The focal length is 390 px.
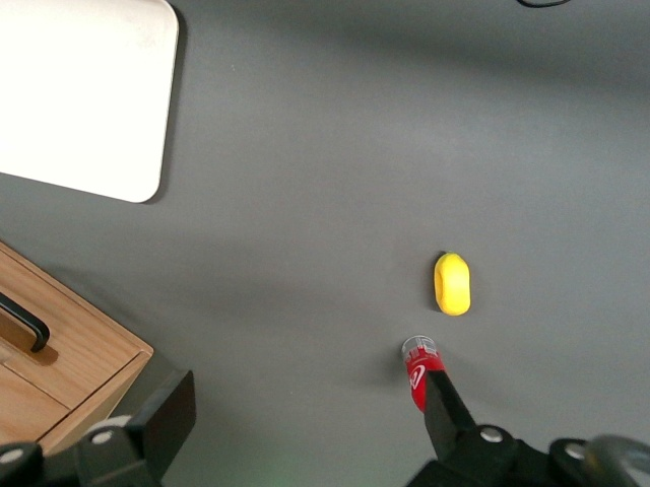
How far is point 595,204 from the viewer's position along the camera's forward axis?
0.537 metres

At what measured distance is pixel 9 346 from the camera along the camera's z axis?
44.9cm

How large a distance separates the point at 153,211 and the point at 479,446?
0.556 meters

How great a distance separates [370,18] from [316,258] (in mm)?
324

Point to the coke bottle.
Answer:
(421, 371)

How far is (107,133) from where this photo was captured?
0.535 m

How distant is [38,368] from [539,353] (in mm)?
669

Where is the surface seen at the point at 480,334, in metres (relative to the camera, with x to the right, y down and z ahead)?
(0.225, 0.135, 0.581)

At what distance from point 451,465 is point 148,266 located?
57.4 cm

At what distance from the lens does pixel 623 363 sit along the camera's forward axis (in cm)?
58.4

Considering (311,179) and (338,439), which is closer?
(311,179)

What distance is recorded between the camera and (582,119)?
515mm

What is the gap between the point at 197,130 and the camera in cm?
53.1

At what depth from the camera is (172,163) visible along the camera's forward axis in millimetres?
543

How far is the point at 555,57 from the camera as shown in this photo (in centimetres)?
50.1

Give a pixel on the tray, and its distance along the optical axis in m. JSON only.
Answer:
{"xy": [81, 102], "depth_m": 0.527}

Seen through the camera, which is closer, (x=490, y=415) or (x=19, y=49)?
(x=19, y=49)

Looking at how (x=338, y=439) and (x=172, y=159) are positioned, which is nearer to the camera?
(x=172, y=159)

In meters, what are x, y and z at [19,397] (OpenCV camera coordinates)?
(-0.330, 0.163, 0.413)
